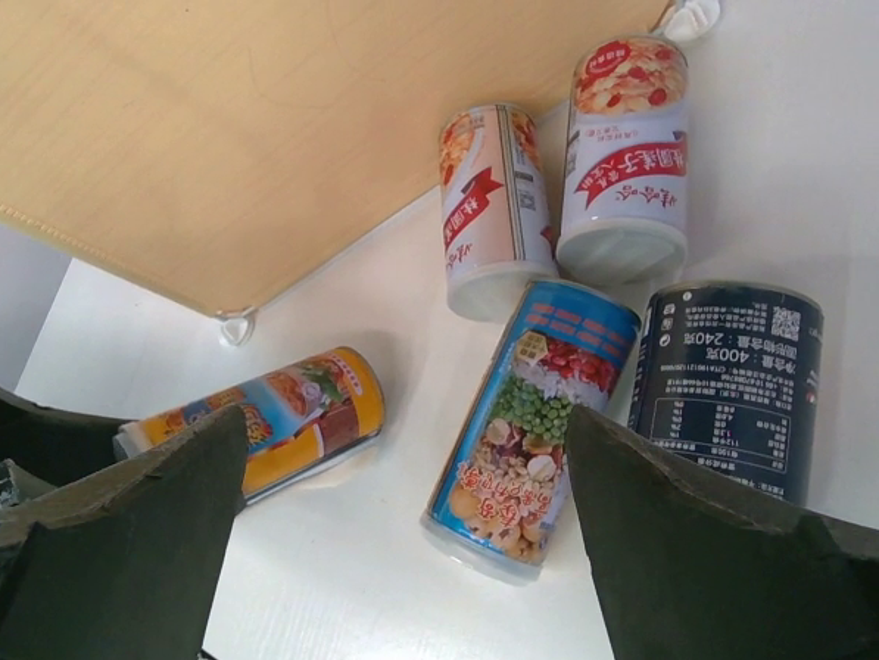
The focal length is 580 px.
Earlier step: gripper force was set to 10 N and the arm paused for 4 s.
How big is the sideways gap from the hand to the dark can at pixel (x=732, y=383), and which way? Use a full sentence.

The left-right offset of the dark can at pixel (x=732, y=383) with respect to the end effector is 0.128 metres right.

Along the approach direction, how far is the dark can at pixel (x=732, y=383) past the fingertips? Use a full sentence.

Looking down the gripper's axis, the fingertips are behind the dark can at pixel (x=732, y=383) by 0.050 metres.

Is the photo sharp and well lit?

It is fairly bright, but slightly soft and grainy.

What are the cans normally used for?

Holding food or drink

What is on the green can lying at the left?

That can is yellow-orange, not green.

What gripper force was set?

10 N

